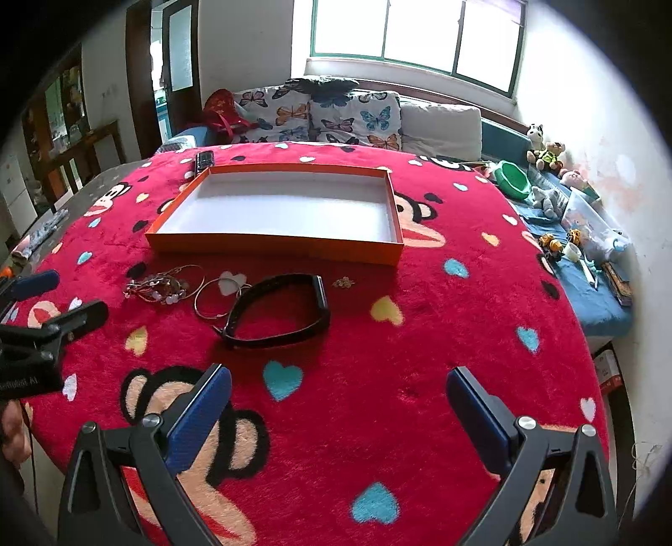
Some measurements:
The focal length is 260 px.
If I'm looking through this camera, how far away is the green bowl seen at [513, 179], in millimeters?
I'd say 1193 mm.
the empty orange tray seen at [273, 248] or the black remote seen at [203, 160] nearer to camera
The empty orange tray sits closer.
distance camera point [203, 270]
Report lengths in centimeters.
Close to 24.9 cm.
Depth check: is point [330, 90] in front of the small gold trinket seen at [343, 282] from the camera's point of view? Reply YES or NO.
NO
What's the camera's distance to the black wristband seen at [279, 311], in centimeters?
Looks like 22.2 cm.
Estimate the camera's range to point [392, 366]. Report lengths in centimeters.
Approximately 19.3 cm.
